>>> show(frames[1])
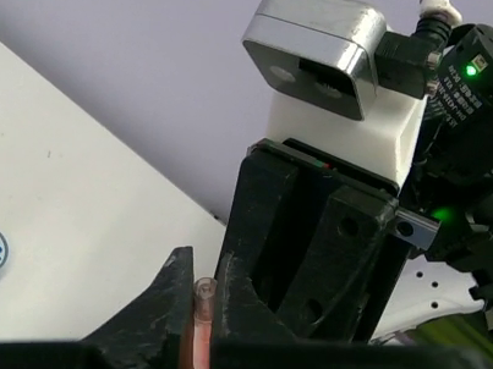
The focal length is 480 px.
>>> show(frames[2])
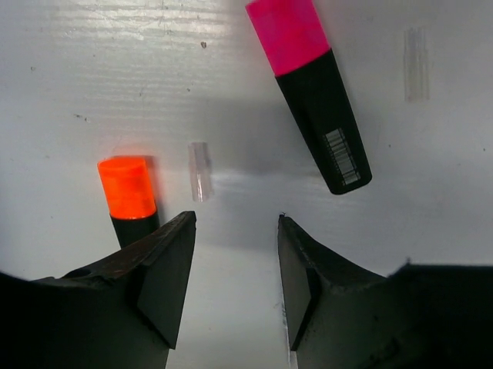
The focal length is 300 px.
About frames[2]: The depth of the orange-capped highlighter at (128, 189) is 6.5 inches.
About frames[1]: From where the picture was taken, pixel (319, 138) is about 7.5 inches away.
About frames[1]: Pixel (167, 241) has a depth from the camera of 28.2 inches.
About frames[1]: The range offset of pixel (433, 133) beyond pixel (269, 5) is 2.6 inches.
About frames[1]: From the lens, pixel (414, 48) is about 5.9 inches away.
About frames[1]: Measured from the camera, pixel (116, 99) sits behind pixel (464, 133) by 22.5 inches.
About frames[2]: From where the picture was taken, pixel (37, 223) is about 7.7 inches away.
